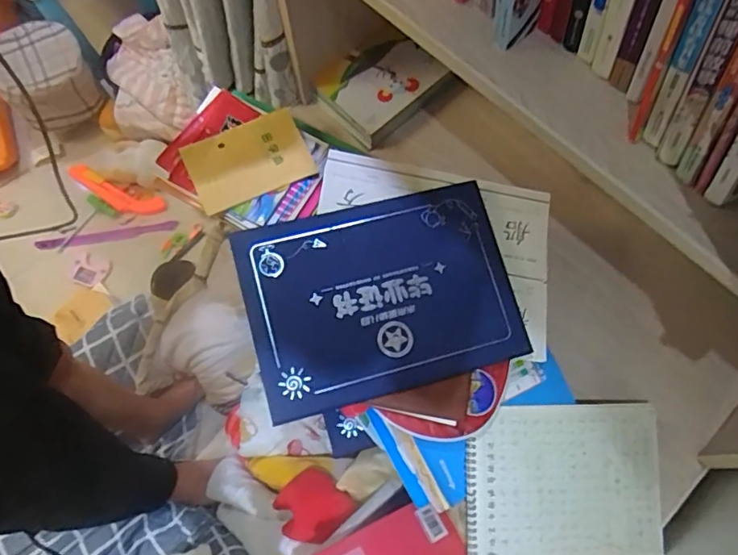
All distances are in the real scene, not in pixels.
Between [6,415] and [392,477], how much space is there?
494 mm

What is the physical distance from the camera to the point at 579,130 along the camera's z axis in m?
0.511

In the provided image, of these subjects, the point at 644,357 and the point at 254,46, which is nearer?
the point at 644,357

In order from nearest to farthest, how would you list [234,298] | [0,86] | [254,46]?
[254,46] < [234,298] < [0,86]

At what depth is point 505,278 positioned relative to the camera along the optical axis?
67.9 centimetres

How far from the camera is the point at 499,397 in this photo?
65.8 cm

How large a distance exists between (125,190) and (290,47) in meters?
1.246

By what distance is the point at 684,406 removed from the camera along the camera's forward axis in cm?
73.8

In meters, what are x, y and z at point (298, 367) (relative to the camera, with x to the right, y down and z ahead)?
(-0.081, 0.103, 0.616)

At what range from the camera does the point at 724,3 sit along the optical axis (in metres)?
0.367

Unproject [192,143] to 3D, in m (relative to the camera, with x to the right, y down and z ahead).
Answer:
(-0.276, -0.211, 0.844)

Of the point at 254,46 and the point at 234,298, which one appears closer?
the point at 254,46

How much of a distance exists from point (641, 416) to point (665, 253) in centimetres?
26.2

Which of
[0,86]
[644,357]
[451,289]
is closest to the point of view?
[451,289]

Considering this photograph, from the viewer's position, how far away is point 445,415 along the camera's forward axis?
63.9cm

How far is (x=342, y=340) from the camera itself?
2.090 feet

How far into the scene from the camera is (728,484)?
685 mm

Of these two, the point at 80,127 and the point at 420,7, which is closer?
the point at 420,7

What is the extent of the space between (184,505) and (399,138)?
902mm

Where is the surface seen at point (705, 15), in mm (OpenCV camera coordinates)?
(241, -187, 385)

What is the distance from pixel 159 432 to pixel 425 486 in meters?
0.823

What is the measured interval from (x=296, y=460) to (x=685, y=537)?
0.607m

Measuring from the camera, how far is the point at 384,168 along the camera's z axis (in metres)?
0.714
